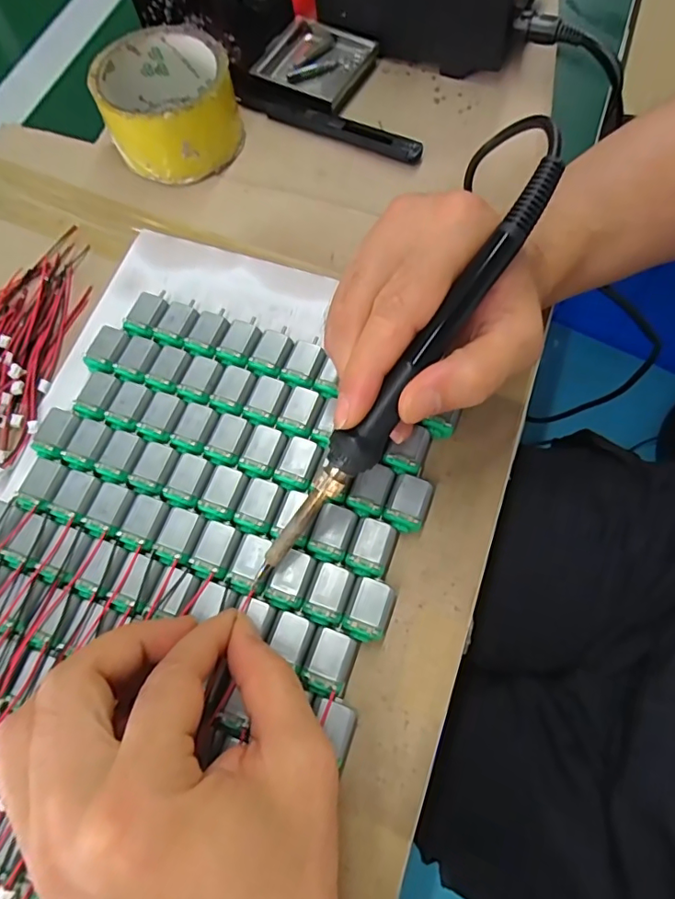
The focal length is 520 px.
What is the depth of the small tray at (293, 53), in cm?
36.9
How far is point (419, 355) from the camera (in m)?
0.206
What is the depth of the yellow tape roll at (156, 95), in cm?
33.8
